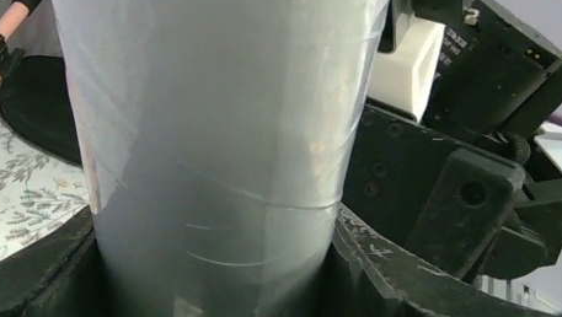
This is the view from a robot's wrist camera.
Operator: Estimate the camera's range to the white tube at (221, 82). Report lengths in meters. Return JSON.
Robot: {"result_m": 0.068}
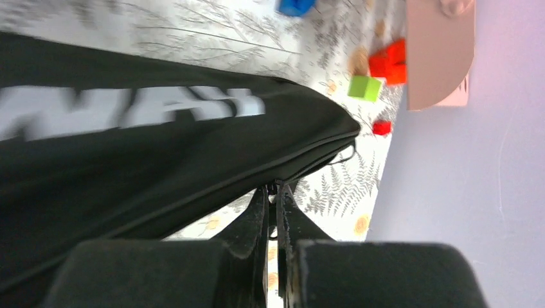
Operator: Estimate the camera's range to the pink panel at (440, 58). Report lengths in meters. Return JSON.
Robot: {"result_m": 0.164}
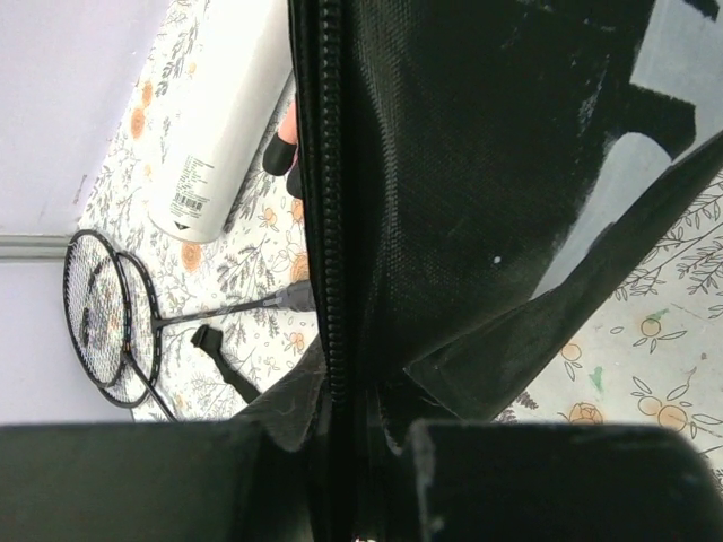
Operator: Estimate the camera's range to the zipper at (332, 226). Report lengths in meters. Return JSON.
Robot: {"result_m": 0.079}
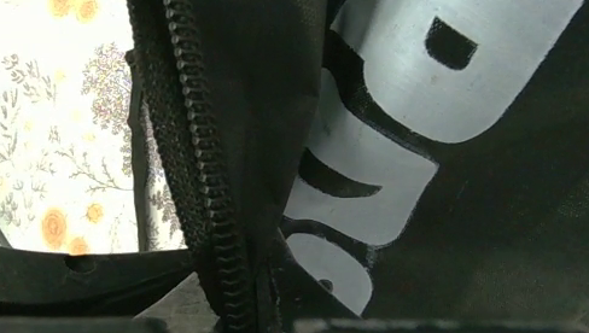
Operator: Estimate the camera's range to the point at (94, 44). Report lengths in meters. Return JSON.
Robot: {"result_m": 0.457}
